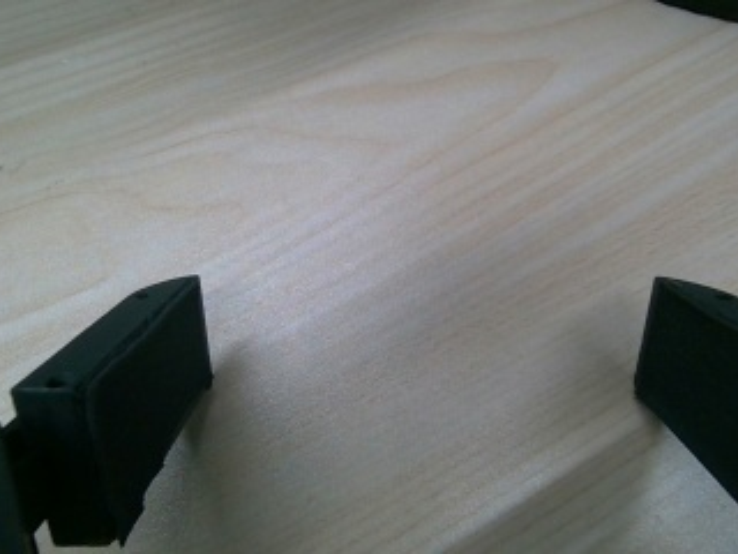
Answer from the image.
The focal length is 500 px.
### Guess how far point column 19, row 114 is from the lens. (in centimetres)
Approximately 13.5 cm.

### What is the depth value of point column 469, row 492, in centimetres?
The depth is 9.0 cm.

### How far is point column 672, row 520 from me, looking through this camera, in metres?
It's about 0.087 m away.

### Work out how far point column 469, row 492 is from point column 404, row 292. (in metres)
Straight line: 0.042 m.

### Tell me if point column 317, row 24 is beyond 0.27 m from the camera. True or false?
false

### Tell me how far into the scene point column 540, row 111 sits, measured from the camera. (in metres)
Roughly 0.132 m.

